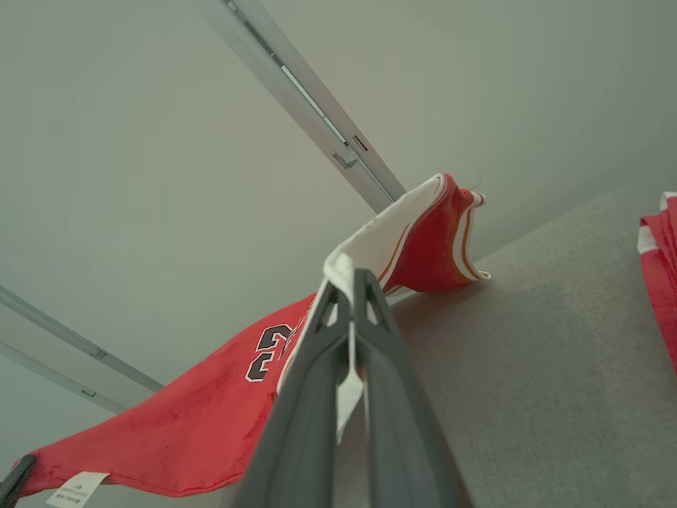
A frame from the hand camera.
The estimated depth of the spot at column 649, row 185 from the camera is 31 cm.
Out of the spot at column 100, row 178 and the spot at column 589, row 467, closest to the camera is the spot at column 589, row 467.
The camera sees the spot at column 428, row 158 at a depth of 59 cm.
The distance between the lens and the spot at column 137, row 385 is 109 cm.
